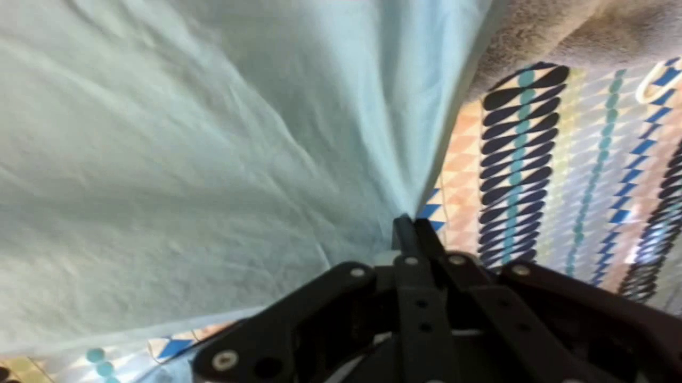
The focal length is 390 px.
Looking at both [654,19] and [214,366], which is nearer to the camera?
[214,366]

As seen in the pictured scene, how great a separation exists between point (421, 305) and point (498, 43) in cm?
24.1

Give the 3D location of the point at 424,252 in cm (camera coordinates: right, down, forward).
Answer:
(2.8, 2.0, 13.6)

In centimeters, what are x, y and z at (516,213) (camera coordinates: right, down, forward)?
(23.1, 2.6, 52.4)

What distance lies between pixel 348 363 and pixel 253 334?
35 millimetres

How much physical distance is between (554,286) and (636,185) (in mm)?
601

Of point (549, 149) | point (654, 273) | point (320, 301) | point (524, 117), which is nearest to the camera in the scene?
point (320, 301)

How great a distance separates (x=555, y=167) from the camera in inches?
19.34

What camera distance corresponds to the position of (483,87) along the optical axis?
294 millimetres

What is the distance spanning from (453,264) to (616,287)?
0.847m

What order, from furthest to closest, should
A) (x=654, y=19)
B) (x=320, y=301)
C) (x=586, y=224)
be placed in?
1. (x=586, y=224)
2. (x=654, y=19)
3. (x=320, y=301)

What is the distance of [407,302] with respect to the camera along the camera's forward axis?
9.8 cm

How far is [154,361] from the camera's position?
1.365 feet

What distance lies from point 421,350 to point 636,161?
607 mm

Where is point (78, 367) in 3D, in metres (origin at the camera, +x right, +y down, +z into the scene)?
(-0.268, 0.175, 0.395)

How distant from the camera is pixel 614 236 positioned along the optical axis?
65.3cm

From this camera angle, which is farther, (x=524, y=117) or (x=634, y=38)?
(x=524, y=117)

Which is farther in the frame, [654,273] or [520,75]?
[654,273]

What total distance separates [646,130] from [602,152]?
0.062 meters

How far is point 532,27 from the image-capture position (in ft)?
0.886

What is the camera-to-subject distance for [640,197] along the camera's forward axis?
23.68 inches

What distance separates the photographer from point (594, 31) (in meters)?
0.332

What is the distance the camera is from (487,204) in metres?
0.492
